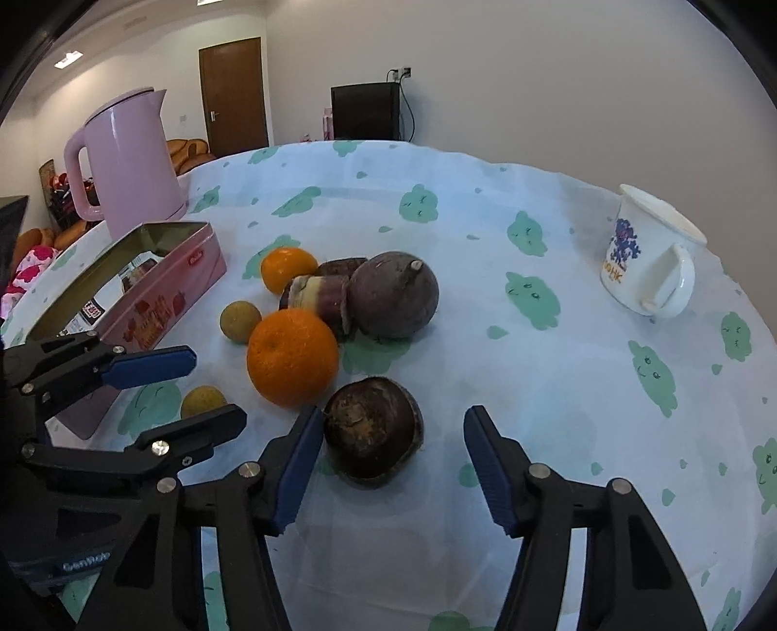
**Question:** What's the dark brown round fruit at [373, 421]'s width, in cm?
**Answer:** 4.0 cm.

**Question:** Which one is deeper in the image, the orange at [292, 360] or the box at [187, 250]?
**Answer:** The box.

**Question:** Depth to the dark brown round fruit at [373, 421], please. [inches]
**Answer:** 4.3 in.

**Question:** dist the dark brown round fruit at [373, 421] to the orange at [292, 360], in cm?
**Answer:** 4.4 cm.

